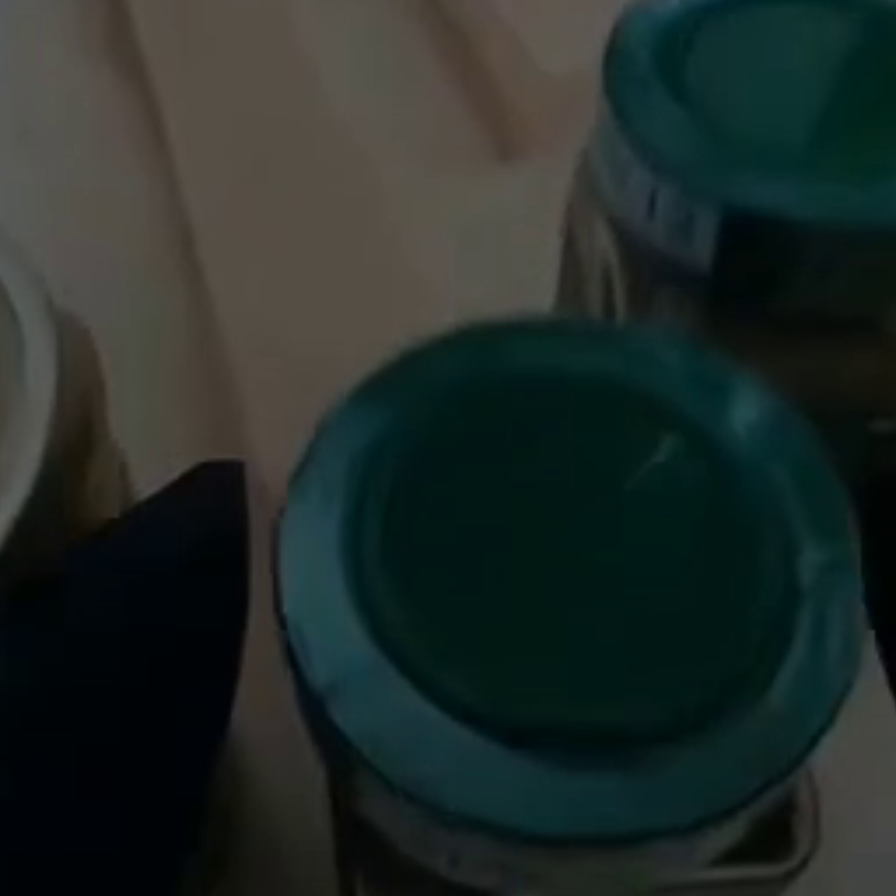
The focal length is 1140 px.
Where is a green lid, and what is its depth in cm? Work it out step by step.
Location: (568, 565)
Opposite edges: (281, 581), (855, 581)
Size in the image = 855 - 281 = 574 px
Real size: about 4.2 cm
Depth = focal length * real size / size in the image = 1140 * 4.2 / 574 = 8.3 cm
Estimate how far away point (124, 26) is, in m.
0.299
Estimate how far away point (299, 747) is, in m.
0.181
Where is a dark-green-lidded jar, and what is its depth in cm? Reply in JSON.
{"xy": [817, 117], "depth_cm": 11.8}
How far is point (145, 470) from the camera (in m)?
0.213
